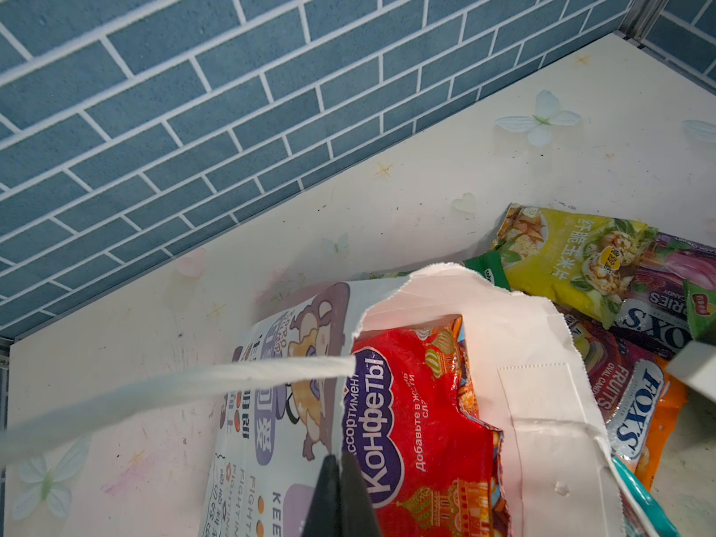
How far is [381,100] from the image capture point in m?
0.475

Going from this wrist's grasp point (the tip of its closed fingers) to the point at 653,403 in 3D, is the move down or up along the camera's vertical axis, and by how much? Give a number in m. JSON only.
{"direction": "down", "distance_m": 0.065}

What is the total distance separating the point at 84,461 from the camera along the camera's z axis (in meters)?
0.350

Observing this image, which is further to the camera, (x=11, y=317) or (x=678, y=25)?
(x=678, y=25)

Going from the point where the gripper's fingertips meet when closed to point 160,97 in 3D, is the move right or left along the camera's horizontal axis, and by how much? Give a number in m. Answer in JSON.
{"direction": "left", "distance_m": 0.212}

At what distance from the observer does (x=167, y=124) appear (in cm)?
35.4

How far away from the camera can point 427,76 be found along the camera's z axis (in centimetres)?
48.5

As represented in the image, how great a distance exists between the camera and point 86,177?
1.149 feet

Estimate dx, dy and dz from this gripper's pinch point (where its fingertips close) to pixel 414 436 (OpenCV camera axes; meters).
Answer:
(0.049, 0.062, 0.134)

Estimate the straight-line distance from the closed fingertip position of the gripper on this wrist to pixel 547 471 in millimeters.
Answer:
179

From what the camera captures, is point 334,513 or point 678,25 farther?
point 678,25

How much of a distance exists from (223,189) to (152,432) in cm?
32.9

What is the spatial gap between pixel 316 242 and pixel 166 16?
0.276 meters

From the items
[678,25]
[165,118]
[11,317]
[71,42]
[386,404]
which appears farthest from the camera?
[678,25]

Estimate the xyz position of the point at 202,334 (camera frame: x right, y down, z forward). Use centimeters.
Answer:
(-22.3, 8.9, 41.0)

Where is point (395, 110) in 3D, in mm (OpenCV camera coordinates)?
(56, -232, 504)

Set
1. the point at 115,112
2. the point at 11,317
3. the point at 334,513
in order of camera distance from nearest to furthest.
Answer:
1. the point at 334,513
2. the point at 115,112
3. the point at 11,317

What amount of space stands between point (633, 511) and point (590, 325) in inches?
8.08

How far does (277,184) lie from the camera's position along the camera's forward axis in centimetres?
49.9

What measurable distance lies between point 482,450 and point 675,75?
63.9 cm

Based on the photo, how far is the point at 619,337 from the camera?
344 mm

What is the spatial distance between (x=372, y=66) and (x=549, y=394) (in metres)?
0.415

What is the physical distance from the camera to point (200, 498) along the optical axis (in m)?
0.320

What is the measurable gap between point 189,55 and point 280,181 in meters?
0.198

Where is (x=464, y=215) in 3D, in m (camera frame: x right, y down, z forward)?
(0.151, -0.068, 0.451)

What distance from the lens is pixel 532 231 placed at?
0.397 meters
